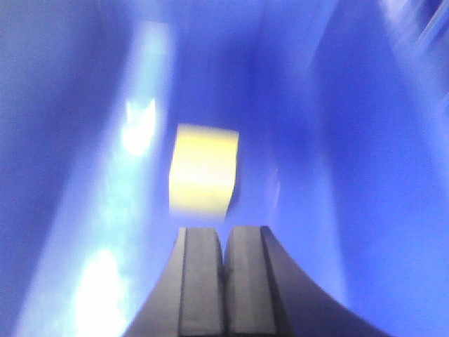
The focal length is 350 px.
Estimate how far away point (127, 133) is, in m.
0.400
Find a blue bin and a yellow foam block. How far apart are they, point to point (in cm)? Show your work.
Blue bin: at (63, 175), depth ≈ 35.5 cm
Yellow foam block: at (203, 169), depth ≈ 31.9 cm
Difference in the image plane ≈ 14.4 cm
Depth difference = 35.5 − 31.9 = 3.6 cm
Distance = √(difference in the image plane² + depth difference²) = √(14.4² + 3.6²) = 14.8 cm
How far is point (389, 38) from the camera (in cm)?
30.6
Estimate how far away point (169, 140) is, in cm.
40.0
